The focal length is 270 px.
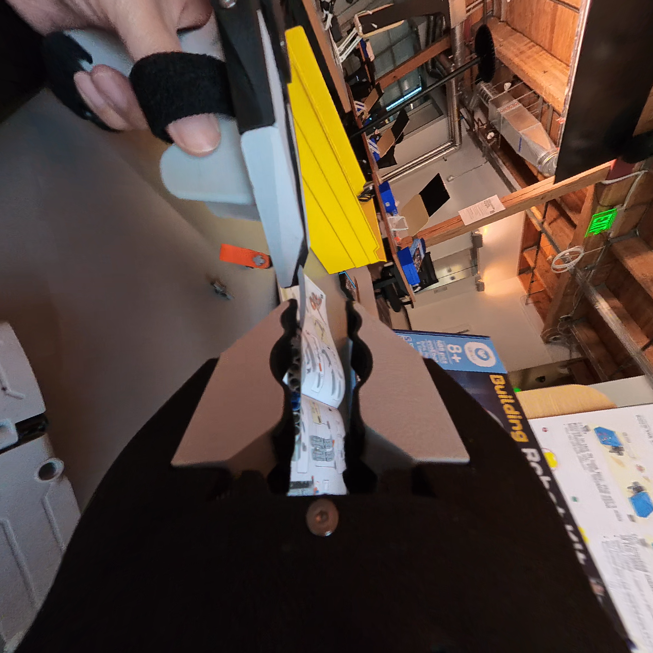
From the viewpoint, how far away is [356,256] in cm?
45.2

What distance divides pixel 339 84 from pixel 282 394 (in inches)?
65.32

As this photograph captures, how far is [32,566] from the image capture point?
87 millimetres

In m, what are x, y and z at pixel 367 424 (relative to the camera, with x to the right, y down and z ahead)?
(0.011, 0.026, 0.072)

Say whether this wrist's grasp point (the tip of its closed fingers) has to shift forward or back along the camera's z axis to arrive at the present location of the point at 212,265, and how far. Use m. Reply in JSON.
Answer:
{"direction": "forward", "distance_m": 0.071}

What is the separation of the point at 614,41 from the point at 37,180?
3572 millimetres

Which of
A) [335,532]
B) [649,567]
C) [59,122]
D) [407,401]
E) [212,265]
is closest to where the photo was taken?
[335,532]

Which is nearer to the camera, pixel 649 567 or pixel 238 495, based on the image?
pixel 238 495

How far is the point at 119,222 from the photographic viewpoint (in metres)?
0.163

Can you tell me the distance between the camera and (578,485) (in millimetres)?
367

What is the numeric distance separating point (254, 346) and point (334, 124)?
0.519m

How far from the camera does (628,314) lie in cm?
423.7

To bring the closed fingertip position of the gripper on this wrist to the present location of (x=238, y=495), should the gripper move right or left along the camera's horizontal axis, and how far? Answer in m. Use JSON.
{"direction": "left", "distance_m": 0.017}

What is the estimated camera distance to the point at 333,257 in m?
0.458

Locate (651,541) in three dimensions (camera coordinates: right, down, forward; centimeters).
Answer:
(39.5, 26.2, 33.3)

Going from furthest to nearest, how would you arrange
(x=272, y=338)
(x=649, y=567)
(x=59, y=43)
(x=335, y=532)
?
(x=649, y=567) → (x=59, y=43) → (x=272, y=338) → (x=335, y=532)

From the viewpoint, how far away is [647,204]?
3.237m

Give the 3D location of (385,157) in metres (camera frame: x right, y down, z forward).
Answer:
(0.902, -2.567, 4.164)

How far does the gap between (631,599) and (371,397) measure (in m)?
0.508

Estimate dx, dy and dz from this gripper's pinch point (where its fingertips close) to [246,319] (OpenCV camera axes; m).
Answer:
(-0.070, 0.007, 0.090)

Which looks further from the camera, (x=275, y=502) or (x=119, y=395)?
(x=119, y=395)

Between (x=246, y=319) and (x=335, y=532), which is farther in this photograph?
(x=246, y=319)

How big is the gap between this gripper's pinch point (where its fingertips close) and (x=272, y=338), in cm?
5.6

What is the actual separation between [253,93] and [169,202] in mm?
137

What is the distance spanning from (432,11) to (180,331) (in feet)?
7.071

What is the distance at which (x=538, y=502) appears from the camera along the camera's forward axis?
0.056 m

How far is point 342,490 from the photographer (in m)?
0.293
